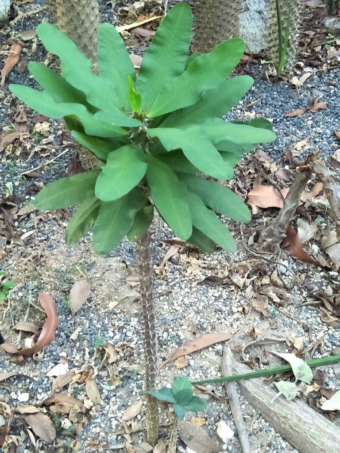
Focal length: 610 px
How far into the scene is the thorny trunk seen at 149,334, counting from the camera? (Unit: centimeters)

93.3cm

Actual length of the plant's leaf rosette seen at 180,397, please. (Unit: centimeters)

9.2cm

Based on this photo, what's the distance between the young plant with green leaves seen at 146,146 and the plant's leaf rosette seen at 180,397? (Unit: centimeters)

42.7cm

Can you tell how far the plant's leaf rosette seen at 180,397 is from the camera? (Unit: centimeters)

96.9cm

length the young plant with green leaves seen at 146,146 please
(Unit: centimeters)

50.2cm

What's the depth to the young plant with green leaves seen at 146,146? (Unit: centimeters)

76.0cm

